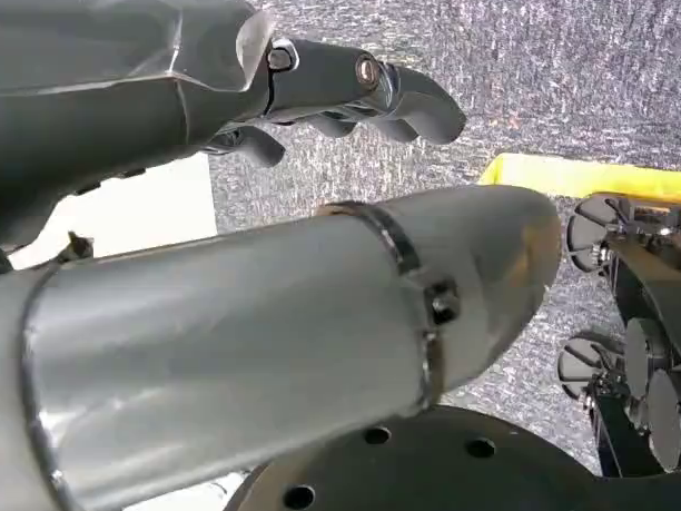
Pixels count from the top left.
| farther item, pixel [258, 195] vs pixel [578, 30] | pixel [258, 195] |
| distance from pixel [500, 64] to pixel [583, 40] | 0.089 m |
| pixel [648, 327] range from camera | 0.305 m |
| pixel [500, 64] camera distance | 0.548 m |
